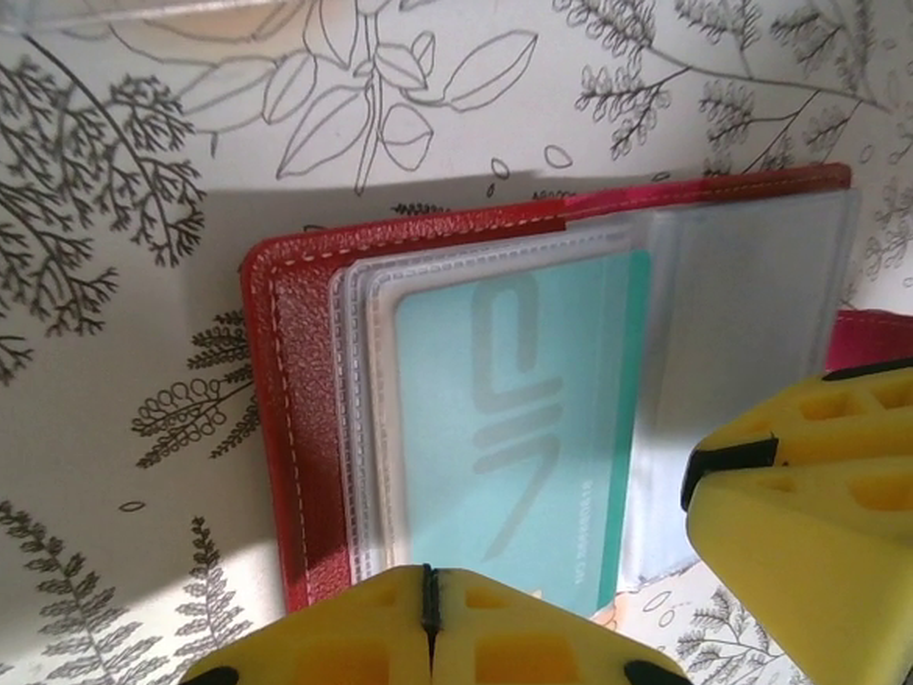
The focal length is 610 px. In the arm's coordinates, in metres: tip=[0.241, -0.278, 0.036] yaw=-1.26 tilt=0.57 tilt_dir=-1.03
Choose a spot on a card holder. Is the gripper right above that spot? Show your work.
Card holder: at (306, 453)
Where the gripper would land: (388, 554)
Gap right in the image ≈ -0.012 m
Gap up in the image ≈ 0.021 m
Image right, in the arm's axes = (cos(yaw), sin(yaw)) = (cos(-1.26), sin(-1.26)) = (0.306, -0.952)
Image up, in the arm's axes = (-sin(yaw), cos(yaw)) = (0.952, 0.306)
Move = gap right × image right + gap up × image up = -0.012 × (0.306, -0.952) + 0.021 × (0.952, 0.306) = (0.016, 0.018) m
Goal = tip + move = (0.241, -0.278) + (0.016, 0.018) = (0.257, -0.260) m
Length of the move = √(0.016² + 0.018²) = 0.024 m
Lined up (within 0.02 m)? 0.024 ≥ 0.02, so no
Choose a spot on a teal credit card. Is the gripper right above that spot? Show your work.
Teal credit card: at (523, 423)
Where the gripper would land: (388, 554)
Gap right in the image ≈ 0.028 m
Gap up in the image ≈ 0.018 m
Image right, in the arm's axes = (cos(yaw), sin(yaw)) = (cos(-1.26), sin(-1.26)) = (0.306, -0.952)
Image up, in the arm's axes = (-sin(yaw), cos(yaw)) = (0.952, 0.306)
Move = gap right × image right + gap up × image up = 0.028 × (0.306, -0.952) + 0.018 × (0.952, 0.306) = (0.026, -0.021) m
Goal = tip + move = (0.241, -0.278) + (0.026, -0.021) = (0.267, -0.299) m
Length of the move = √(0.026² + (-0.021)²) = 0.033 m
Lined up (within 0.02 m)? 0.033 ≥ 0.02, so no
